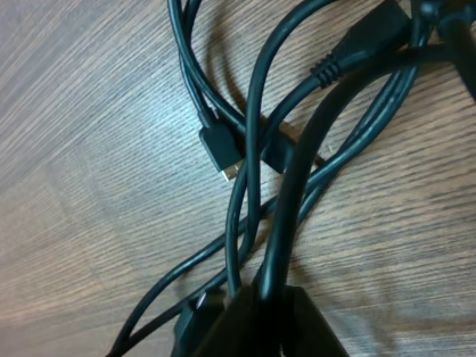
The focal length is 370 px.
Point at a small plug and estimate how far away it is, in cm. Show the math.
Pixel: (215, 135)
Edges: (210, 157), (235, 143)
Span in pixels = sqrt((235 - 210)**2 + (157 - 143)**2) = 29 px
Real span ~ 1.3 cm
Depth = focal length * real span / span in pixels = 370 * 1.3 / 29 = 16.6 cm
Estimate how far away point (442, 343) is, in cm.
15.4
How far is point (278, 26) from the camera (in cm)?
13.9
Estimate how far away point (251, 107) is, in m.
0.147
